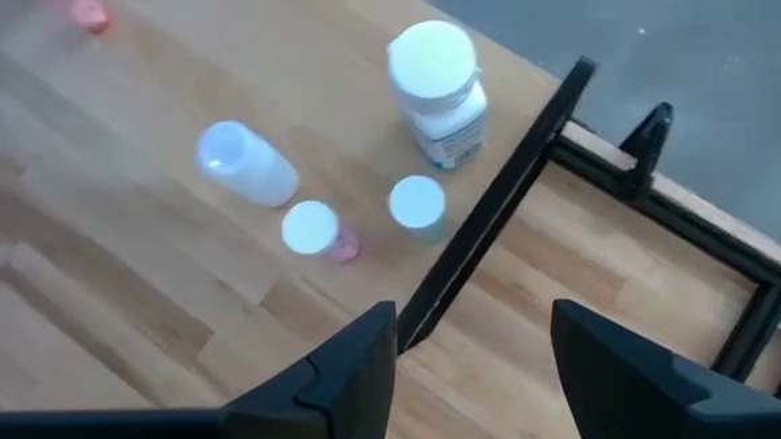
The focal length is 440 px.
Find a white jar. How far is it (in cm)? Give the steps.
Location: (438, 89)
Edge pixels: (399, 103), (479, 85)
Apparent span = sqrt((479 - 399)^2 + (103 - 85)^2) = 82 px
True span ≈ 3.9 cm
Distance from the camera = focal length * true span / apparent span = 440 * 3.9 / 82 = 20.9 cm
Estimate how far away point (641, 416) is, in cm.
6.8
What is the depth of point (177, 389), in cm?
41.3
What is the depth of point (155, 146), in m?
0.290
